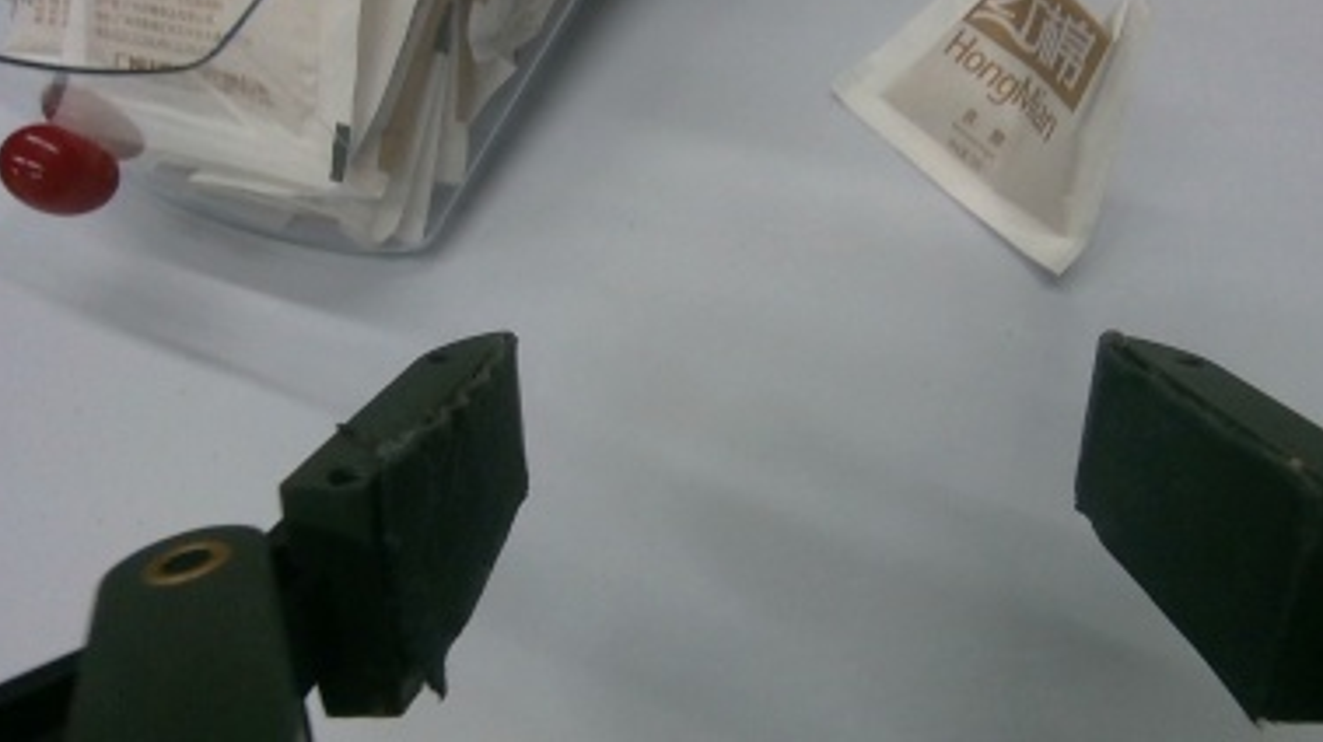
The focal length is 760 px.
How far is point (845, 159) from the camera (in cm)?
16.4
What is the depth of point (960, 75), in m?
0.158
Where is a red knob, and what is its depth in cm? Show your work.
Location: (57, 173)
Edge pixels: (41, 208), (73, 134)
Span in pixels = √((73 - 41)² + (208 - 134)²) = 81 px
Real span ≈ 1.5 cm
Depth = focal length × real span / span in pixels = 760 × 1.5 / 81 = 14.1 cm
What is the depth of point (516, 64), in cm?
16.6
